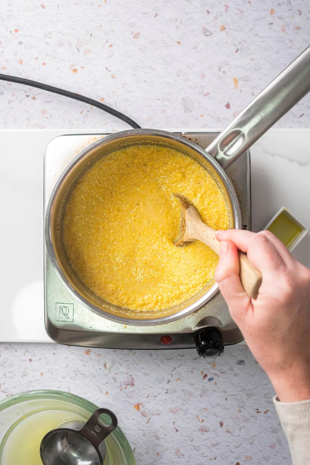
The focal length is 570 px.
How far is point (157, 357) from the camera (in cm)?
66.9
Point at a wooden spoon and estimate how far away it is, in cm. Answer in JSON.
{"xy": [210, 240], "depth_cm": 51.6}
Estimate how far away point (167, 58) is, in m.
0.678
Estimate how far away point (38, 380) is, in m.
0.679
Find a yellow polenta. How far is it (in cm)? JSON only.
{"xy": [142, 227], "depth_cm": 57.9}
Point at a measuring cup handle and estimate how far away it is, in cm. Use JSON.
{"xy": [98, 427], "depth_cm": 59.2}
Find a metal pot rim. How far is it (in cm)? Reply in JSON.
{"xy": [49, 233], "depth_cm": 54.6}
